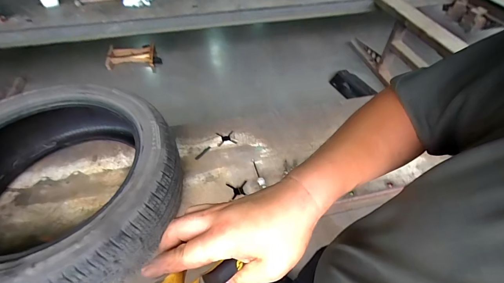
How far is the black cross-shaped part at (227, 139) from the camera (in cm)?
115.9
